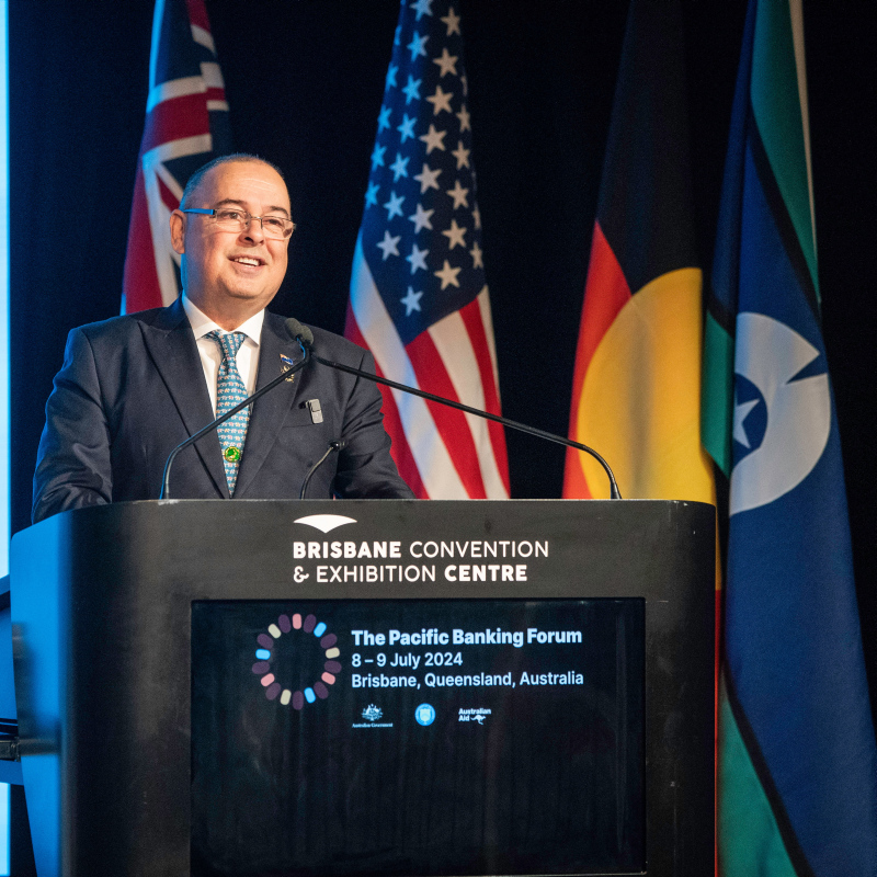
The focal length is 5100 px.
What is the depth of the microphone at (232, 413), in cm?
741.9
